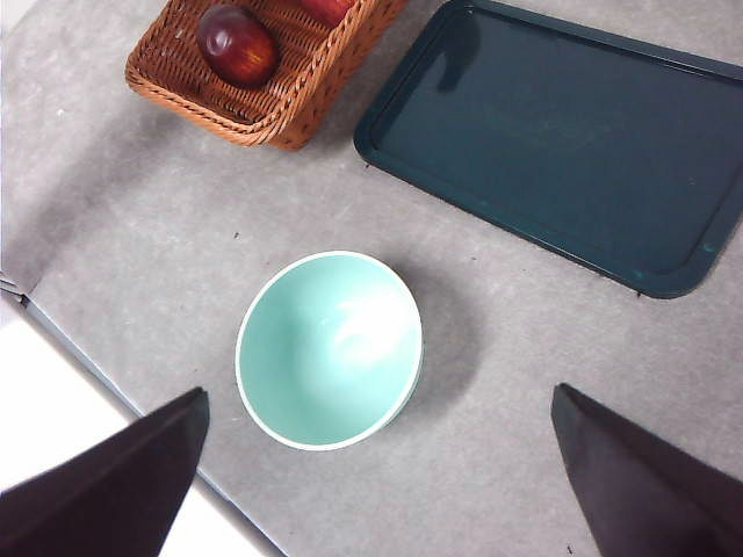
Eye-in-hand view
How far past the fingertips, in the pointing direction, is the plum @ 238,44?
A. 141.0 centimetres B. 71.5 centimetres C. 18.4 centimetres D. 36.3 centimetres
D
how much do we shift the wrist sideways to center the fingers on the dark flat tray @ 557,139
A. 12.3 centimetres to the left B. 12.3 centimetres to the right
B
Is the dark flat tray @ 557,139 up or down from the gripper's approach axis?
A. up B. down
A
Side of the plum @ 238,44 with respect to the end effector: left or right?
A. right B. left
B
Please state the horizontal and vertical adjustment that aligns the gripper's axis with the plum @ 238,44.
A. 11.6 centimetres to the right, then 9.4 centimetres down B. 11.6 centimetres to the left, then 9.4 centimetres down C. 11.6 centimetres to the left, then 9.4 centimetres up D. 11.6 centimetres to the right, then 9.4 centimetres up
C
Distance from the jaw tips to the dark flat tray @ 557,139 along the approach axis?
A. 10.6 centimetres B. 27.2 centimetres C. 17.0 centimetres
B
